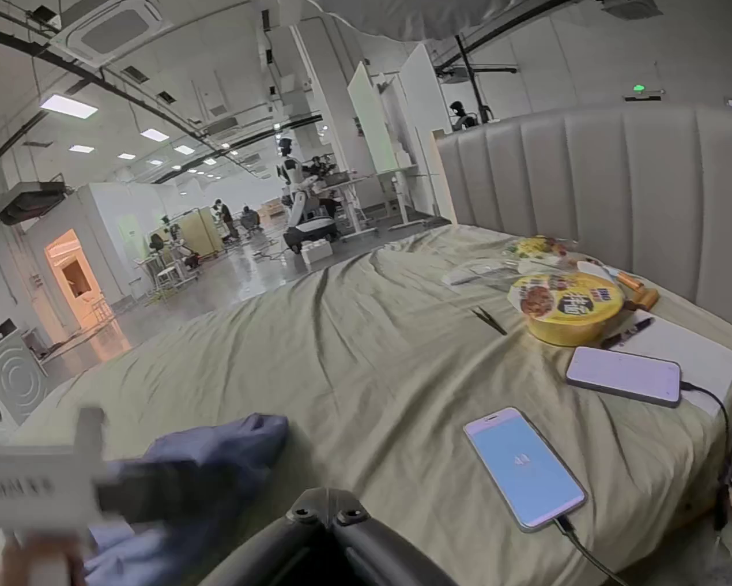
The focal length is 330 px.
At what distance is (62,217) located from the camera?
4983 mm

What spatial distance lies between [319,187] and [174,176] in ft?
14.626

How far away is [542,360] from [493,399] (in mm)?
111

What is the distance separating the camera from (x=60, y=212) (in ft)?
16.239

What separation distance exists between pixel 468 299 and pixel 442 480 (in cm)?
42.1

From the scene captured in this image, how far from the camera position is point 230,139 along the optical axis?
6.823 metres

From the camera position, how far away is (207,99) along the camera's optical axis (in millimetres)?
6337

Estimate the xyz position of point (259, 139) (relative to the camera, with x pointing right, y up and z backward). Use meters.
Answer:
(-2.274, 3.533, -6.696)

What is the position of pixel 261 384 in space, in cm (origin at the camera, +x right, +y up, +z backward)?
(-19.1, -16.5, -55.9)

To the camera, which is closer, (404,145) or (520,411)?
(520,411)

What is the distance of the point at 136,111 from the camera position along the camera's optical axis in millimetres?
5254

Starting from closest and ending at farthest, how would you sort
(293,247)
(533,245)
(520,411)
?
(520,411), (533,245), (293,247)

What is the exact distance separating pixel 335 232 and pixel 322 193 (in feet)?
2.322

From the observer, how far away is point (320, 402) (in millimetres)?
468

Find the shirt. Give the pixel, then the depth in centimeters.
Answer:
[234,443], 34.1 centimeters

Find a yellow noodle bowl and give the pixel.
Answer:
(566, 315)

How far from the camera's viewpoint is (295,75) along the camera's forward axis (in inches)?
244.43

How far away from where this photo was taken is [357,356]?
0.569m

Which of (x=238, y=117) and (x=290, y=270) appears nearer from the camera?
(x=290, y=270)

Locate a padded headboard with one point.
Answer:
(614, 198)
